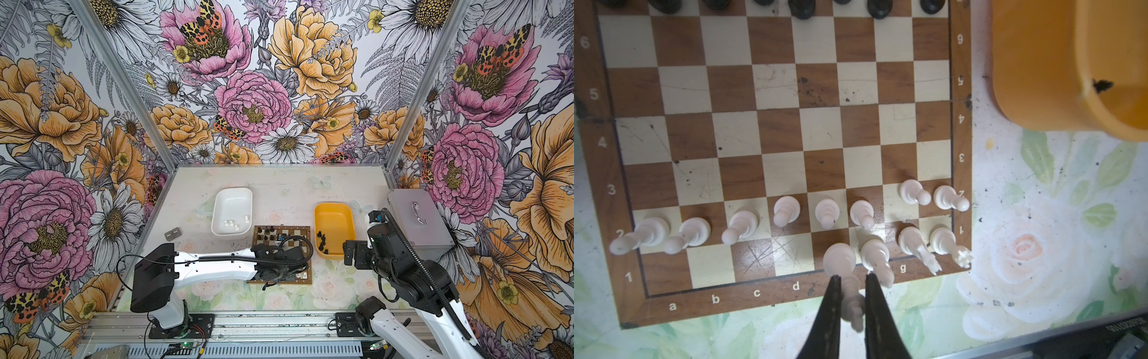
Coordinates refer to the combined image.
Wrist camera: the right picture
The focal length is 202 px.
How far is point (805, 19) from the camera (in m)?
0.12
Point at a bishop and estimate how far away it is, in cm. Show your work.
Pixel: (875, 254)
Endpoints: (871, 239), (881, 285)
Size in the image = sqrt((881 - 871)^2 + (285 - 239)^2) = 47 px
Actual size ≈ 3.0 cm
Distance = focal length * actual size / size in the image = 202 * 3.0 / 47 = 12.9 cm
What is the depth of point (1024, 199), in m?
0.17
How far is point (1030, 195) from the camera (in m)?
0.17
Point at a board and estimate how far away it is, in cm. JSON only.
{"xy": [779, 130], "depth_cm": 12.7}
